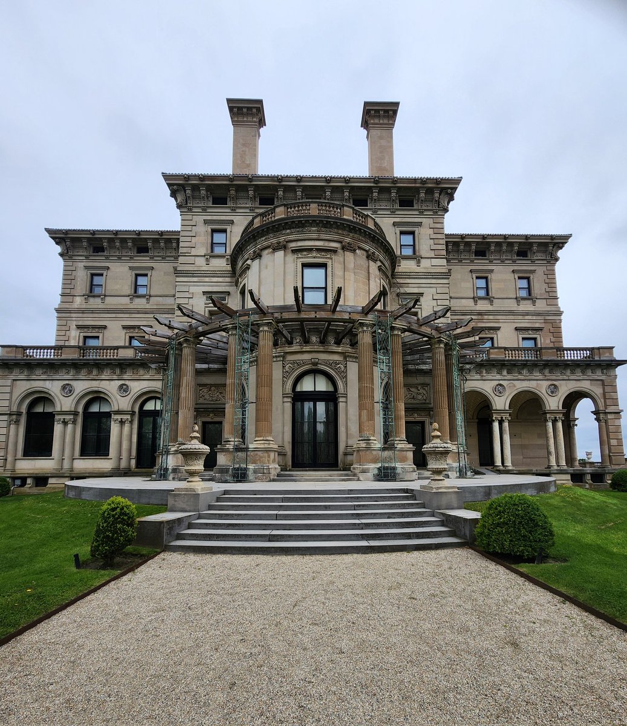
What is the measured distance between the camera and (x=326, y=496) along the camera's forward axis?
11914 millimetres

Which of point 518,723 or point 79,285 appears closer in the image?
point 518,723

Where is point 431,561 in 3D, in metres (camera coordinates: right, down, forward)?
(2.29, 3.85, 8.54)

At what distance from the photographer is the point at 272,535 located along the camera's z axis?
9.65 meters

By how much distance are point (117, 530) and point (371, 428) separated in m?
11.3

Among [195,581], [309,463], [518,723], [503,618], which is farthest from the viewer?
[309,463]

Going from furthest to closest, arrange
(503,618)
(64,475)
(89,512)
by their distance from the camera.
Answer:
(64,475)
(89,512)
(503,618)

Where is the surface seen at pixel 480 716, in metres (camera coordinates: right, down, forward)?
(1.43, 3.02, 3.77)

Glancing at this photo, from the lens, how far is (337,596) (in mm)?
6684

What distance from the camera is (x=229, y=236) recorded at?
28.8m

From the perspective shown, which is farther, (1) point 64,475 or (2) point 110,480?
(1) point 64,475

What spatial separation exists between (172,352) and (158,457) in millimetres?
5467

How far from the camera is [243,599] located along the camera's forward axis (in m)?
6.63

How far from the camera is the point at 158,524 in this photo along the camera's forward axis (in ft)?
31.8

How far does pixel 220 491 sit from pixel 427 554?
6122mm

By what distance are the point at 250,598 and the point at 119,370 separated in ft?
78.8

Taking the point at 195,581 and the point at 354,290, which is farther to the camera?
the point at 354,290

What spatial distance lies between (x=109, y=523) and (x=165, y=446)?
11732 millimetres

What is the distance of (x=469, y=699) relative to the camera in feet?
13.1

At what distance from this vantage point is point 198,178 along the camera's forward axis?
2886 centimetres

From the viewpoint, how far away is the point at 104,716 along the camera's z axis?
3.81m

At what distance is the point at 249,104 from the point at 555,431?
31.3 metres

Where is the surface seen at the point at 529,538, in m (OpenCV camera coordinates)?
(4.16, 3.37, 8.48)
